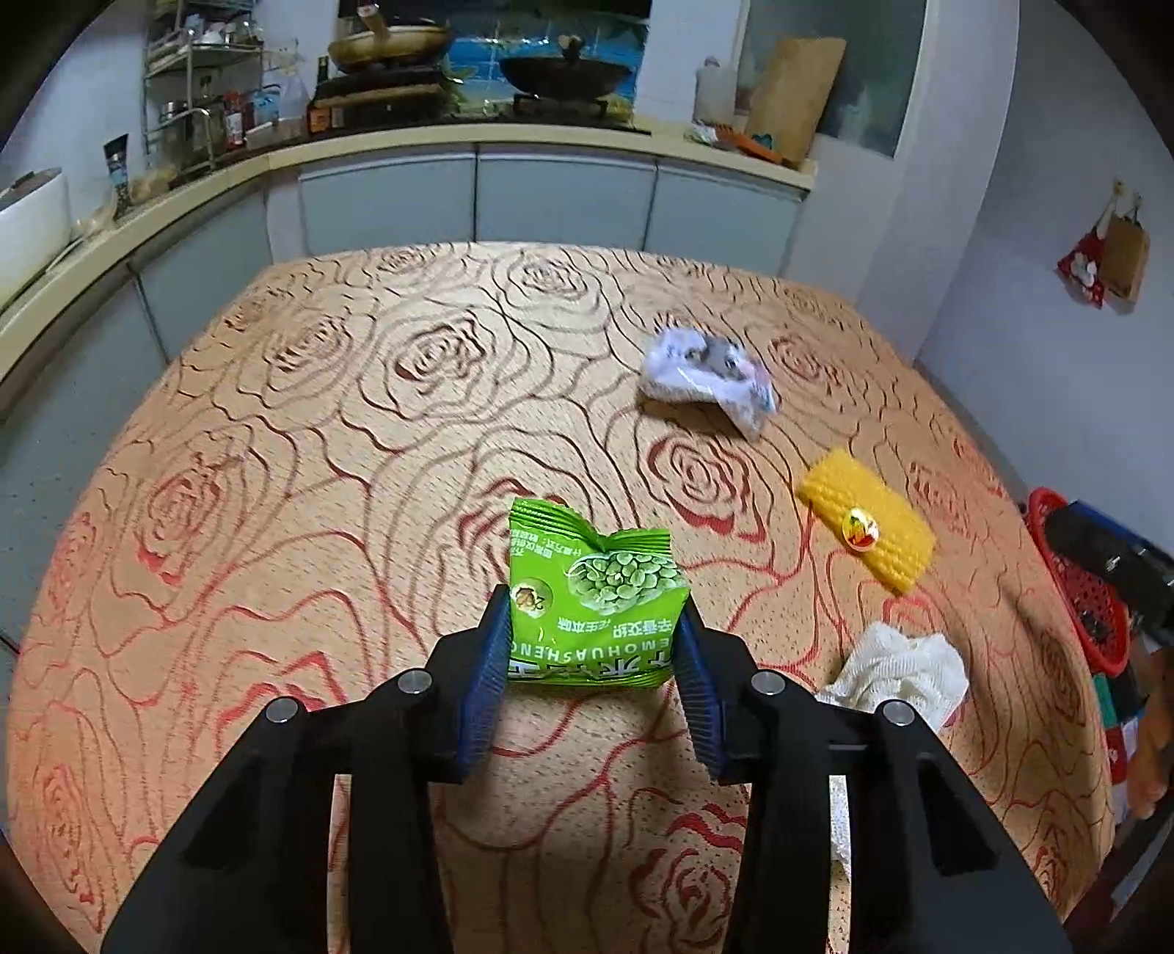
### With the gripper opened to 0.02 m, will the green snack packet fit between the fingers? Write 1 for yes and 0 for no.
0

### Please tell me the depth of the green snack packet as seen from the camera.
0.110 m.

